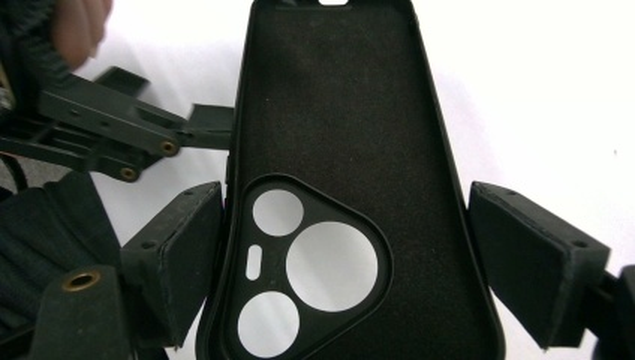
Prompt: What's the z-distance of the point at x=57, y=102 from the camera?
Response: Around 12.0 centimeters.

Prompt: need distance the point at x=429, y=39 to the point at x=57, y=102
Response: Around 23.1 centimeters.

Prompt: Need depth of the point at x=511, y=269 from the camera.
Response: Around 7.6 centimeters.

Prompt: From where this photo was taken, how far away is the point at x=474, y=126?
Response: Around 22.2 centimeters.

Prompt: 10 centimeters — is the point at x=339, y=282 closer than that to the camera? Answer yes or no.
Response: No.

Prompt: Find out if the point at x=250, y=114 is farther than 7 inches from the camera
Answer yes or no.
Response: No.

